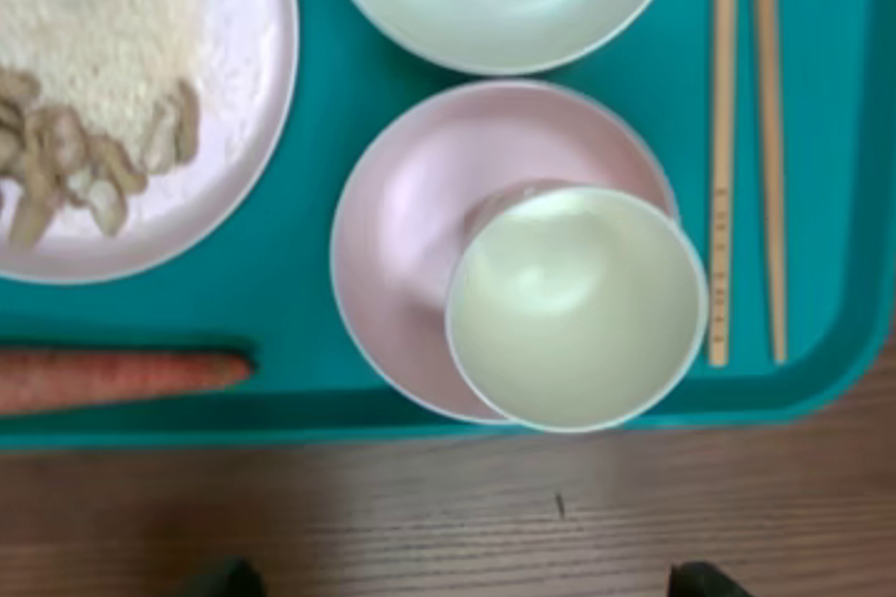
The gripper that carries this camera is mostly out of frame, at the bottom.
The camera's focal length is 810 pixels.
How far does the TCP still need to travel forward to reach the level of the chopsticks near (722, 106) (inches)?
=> 9.4 inches or so.
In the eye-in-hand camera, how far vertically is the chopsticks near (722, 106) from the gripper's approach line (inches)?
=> Move 0.2 inches up.
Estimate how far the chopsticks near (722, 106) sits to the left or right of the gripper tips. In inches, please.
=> From here, 3.8 inches right.
